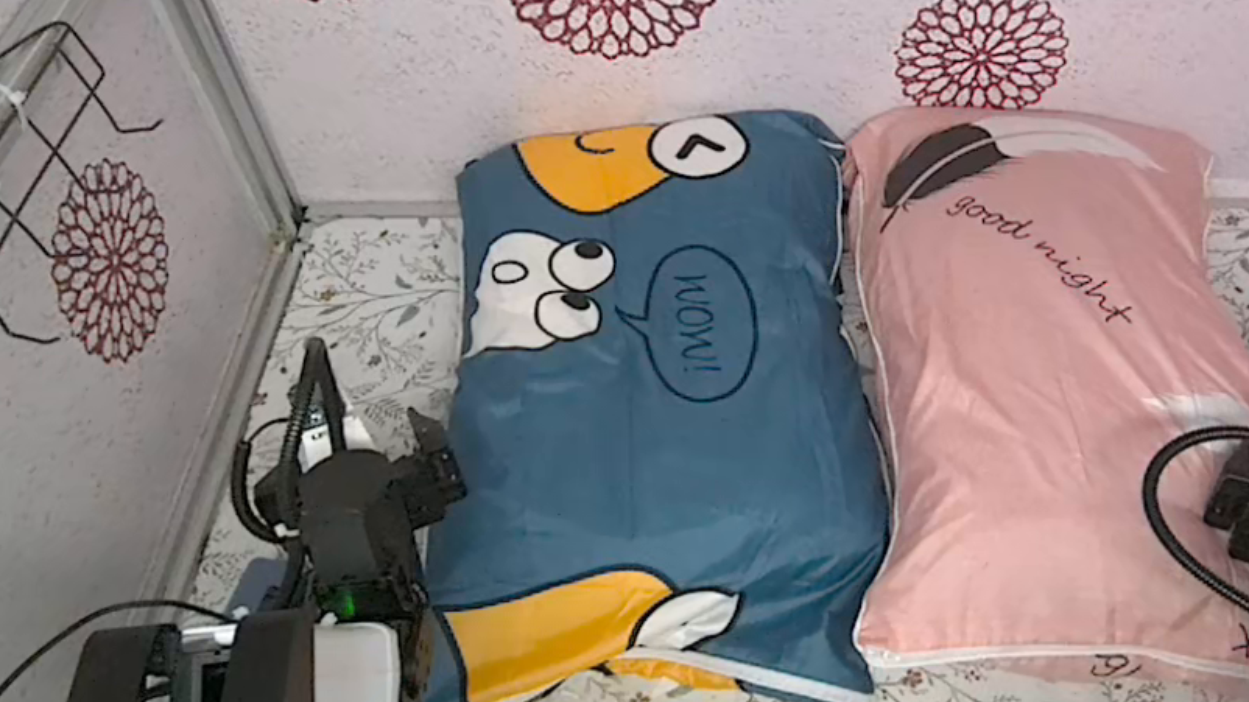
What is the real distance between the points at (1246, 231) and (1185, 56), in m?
0.204
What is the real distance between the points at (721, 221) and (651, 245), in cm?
7.1
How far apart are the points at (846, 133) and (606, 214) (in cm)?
27.2
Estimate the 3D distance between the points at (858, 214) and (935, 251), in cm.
16.7
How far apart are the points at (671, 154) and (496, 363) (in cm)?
27.5
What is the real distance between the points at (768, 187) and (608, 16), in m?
0.223
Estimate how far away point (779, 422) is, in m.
0.975
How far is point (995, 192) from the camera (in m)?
1.066
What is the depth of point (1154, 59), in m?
1.157
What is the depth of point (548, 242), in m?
1.099
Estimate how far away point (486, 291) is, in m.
1.078
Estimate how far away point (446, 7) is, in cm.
109.1
